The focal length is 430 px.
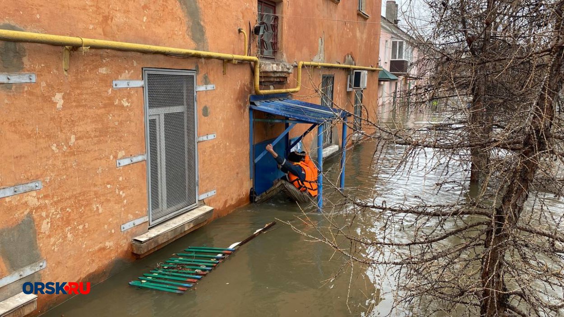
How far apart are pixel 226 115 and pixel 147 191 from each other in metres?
2.15

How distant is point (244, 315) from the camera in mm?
4660

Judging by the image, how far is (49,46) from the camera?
4.16 m

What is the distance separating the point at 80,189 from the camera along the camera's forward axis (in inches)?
183

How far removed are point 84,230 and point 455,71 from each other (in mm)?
4456

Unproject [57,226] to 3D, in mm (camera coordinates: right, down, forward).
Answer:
(-2288, 694, 4430)

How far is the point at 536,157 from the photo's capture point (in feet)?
9.91

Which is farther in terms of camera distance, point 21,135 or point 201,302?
point 201,302

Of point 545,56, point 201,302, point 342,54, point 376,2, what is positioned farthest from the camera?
point 376,2

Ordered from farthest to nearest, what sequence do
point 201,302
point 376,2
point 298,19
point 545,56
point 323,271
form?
point 376,2
point 298,19
point 323,271
point 201,302
point 545,56

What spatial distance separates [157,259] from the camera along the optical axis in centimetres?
576

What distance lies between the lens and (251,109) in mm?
8031

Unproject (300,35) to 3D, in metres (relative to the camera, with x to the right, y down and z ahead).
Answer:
(0.43, -2.79, 9.88)

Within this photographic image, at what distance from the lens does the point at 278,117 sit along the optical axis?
8.70 m

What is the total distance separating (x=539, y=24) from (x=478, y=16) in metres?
1.76

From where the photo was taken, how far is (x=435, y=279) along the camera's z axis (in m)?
3.64

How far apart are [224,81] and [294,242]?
284 cm

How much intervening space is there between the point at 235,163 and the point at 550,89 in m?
5.39

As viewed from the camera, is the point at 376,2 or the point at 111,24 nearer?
the point at 111,24

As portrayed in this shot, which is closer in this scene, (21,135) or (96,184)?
(21,135)

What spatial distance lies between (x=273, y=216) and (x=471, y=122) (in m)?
4.67

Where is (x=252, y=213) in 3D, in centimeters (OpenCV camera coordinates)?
(-53, 100, 785)

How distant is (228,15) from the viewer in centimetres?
704
